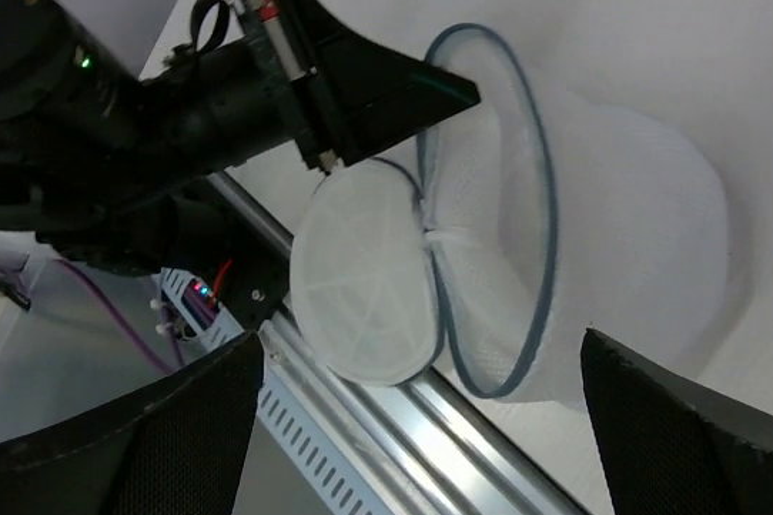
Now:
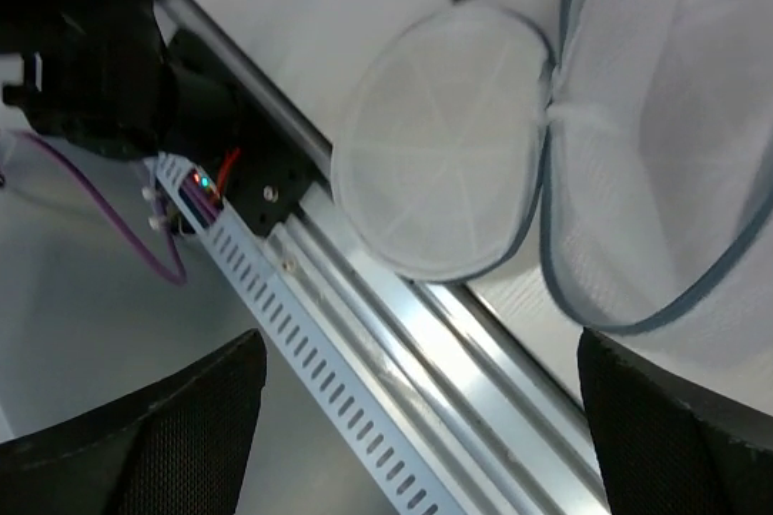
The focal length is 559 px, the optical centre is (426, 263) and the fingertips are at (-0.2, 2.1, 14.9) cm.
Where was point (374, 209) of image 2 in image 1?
[335, 333]
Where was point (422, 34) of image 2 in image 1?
[331, 187]
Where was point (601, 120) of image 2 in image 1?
[466, 239]
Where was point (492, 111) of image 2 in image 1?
[398, 237]
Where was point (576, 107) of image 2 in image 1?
[446, 232]
